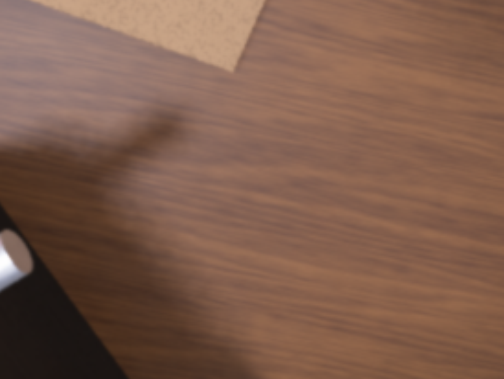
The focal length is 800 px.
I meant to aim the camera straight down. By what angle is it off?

19 degrees.

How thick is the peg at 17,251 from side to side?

14 mm.

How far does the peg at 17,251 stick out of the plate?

51 mm.

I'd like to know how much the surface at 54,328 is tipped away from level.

90 degrees.

